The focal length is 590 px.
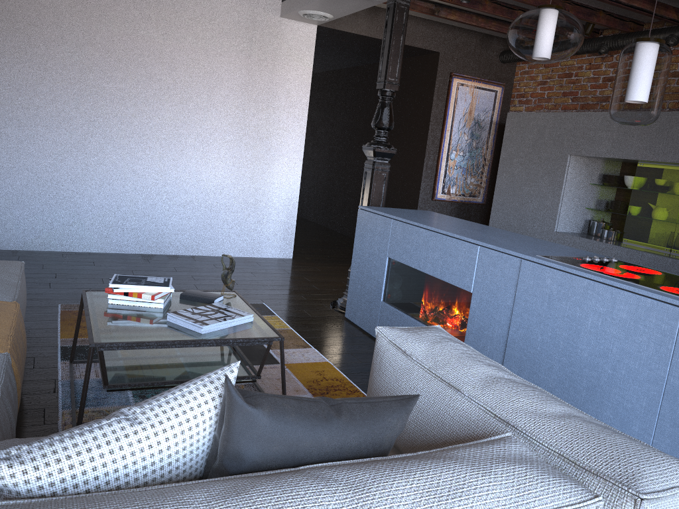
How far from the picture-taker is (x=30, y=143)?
16.7ft

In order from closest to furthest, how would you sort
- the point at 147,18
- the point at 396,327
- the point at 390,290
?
the point at 396,327 < the point at 390,290 < the point at 147,18

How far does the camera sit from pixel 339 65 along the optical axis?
8572mm

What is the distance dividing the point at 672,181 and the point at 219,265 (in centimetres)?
403

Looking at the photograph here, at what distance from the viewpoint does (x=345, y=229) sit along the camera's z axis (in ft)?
28.3

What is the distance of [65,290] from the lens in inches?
165

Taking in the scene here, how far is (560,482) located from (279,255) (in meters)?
5.34

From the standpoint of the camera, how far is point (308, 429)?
1.11m

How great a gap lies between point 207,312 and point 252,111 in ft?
12.1

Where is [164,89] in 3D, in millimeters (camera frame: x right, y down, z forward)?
(-1623, -1566, 5463)

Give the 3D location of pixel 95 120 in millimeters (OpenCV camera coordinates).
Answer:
(-2185, -1238, 5272)

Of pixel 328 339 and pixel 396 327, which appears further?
pixel 328 339

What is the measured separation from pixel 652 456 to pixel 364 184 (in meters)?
3.46

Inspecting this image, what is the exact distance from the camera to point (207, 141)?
5727 mm

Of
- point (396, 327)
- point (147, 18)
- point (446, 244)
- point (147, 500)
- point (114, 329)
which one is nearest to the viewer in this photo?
point (147, 500)

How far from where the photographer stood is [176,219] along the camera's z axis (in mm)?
5763

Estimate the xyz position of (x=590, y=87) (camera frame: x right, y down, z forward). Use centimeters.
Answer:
(260, -177, 609)

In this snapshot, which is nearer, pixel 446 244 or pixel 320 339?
pixel 446 244

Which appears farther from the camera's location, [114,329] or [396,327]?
[114,329]

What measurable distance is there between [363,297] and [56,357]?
1952 millimetres

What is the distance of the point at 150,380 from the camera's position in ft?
7.91

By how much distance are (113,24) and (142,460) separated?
5.08 metres

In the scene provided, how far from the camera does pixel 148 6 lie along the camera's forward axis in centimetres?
526
